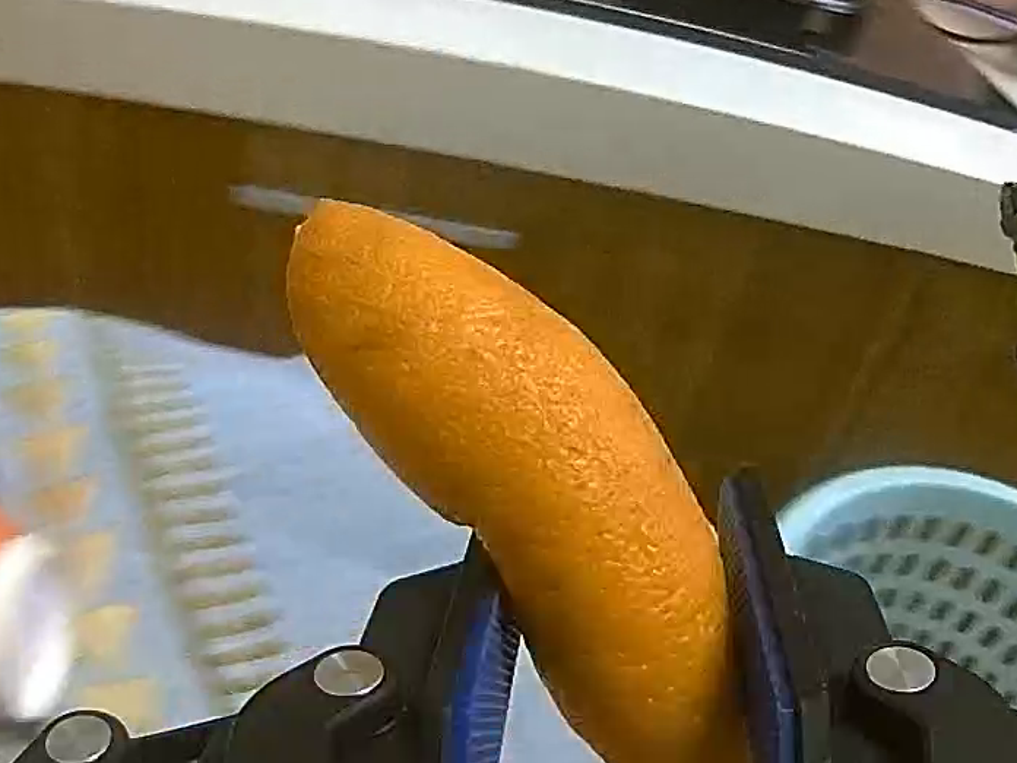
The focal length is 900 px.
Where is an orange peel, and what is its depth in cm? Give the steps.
Pixel: (544, 484)
Opposite edges: (498, 571), (669, 449)
Size in the image = √((669 − 498)² + (571 − 449)²) = 210 px
Physical size ≈ 2.4 cm
Distance from the camera = focal length × physical size / size in the image = 900 × 2.4 / 210 = 10.3 cm
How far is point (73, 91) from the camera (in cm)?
38.2
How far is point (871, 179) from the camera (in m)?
0.42
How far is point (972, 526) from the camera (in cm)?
49.6
